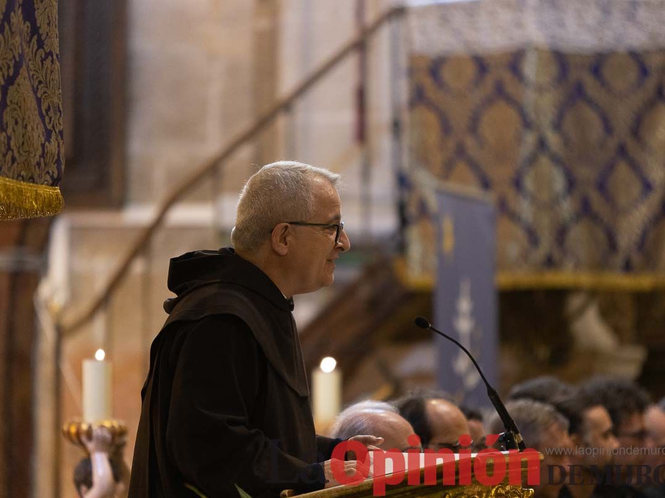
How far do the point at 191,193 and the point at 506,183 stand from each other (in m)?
3.06

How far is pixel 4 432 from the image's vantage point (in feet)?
36.4

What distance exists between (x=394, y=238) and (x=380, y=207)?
3.60ft

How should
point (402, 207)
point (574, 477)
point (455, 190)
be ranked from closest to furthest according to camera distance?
point (574, 477)
point (455, 190)
point (402, 207)

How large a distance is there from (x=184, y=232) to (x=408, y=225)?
2.41 m

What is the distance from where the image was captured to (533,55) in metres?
14.5

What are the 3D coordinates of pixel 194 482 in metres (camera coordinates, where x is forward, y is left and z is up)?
(4.43, 0.29, -0.49)

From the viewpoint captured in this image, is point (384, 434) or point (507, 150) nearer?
point (384, 434)

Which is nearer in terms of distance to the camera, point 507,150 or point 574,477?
point 574,477

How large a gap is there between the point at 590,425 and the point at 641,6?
7409 millimetres

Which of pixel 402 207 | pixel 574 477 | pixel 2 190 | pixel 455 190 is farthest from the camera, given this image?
pixel 402 207

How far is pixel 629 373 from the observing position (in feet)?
48.4

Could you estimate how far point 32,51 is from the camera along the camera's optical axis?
4793mm

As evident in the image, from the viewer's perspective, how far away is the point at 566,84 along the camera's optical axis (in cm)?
1448

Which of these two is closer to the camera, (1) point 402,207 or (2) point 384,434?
(2) point 384,434

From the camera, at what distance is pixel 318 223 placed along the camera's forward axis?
518 cm

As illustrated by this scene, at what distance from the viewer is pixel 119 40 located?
16718 millimetres

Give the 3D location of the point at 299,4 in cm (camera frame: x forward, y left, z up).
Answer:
(1658, 26, 191)

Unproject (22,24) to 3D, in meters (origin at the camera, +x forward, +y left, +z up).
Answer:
(4.71, 0.69, 0.50)

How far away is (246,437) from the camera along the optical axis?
441 cm

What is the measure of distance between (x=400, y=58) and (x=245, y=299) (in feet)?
37.4

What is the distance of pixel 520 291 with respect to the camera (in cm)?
1513

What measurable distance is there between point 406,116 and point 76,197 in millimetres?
2667
